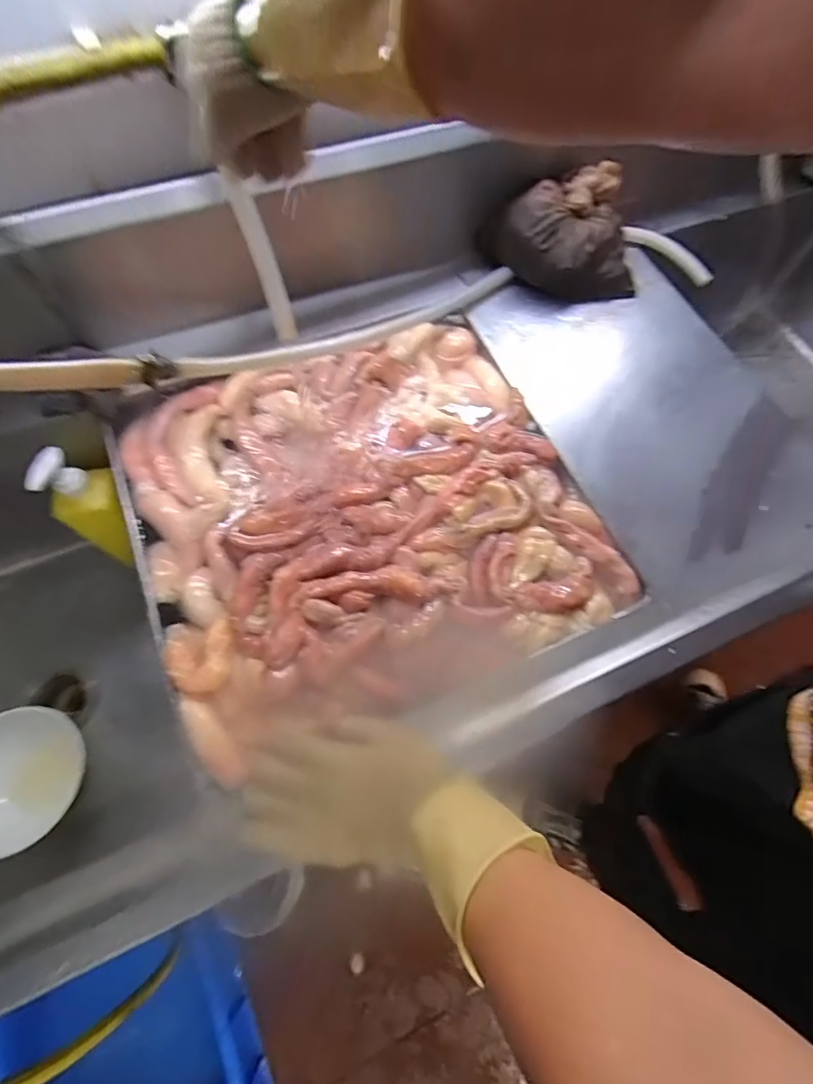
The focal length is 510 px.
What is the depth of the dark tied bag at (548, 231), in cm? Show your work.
Edge pixels: (480, 232), (623, 232)
Actual size ~ 20.5 cm
Size in pixels = 623 - 480 = 143 px
Depth = focal length * actual size / size in pixels = 510 * 20.5 / 143 = 73.1 cm
